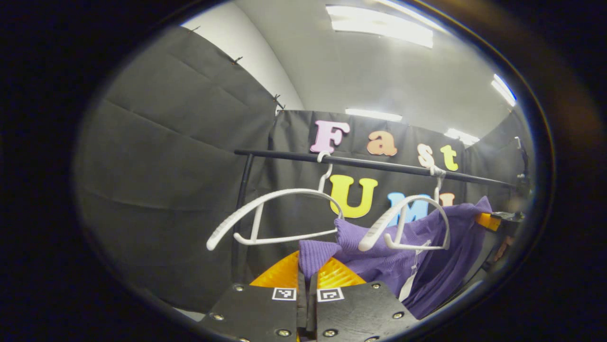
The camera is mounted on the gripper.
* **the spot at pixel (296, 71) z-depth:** 189 centimetres
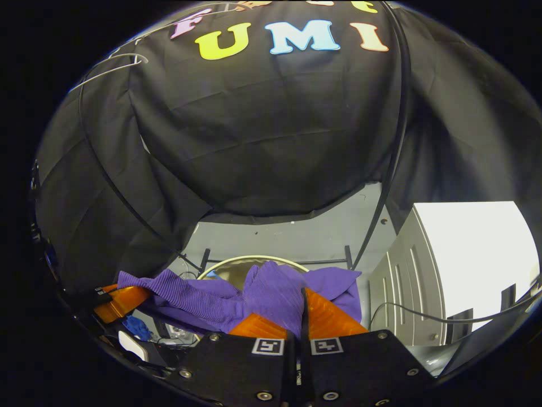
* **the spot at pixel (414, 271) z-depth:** 31 centimetres
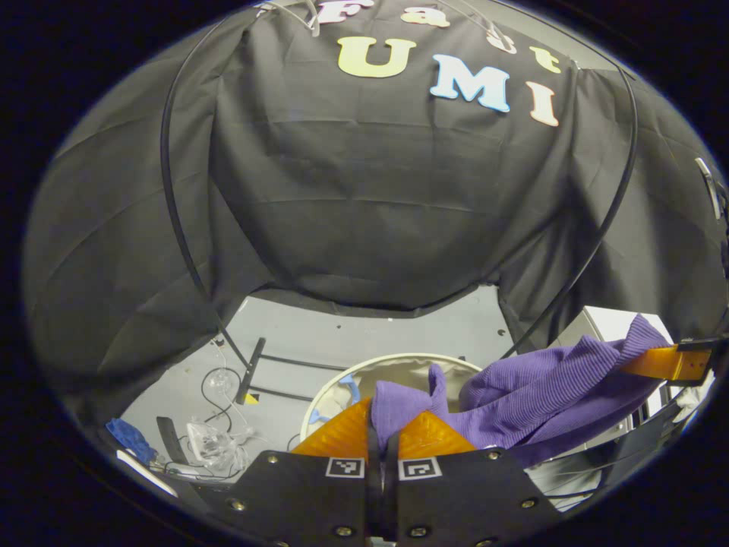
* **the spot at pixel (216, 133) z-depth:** 64 centimetres
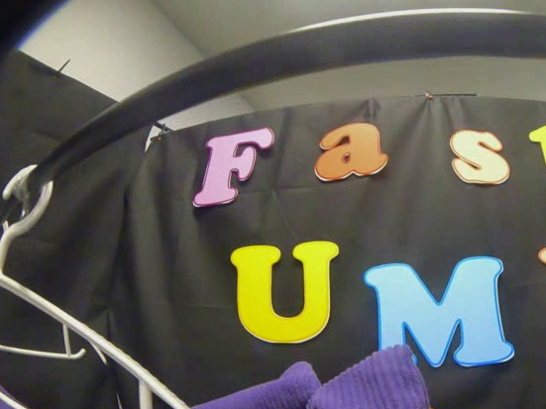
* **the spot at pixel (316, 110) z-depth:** 116 centimetres
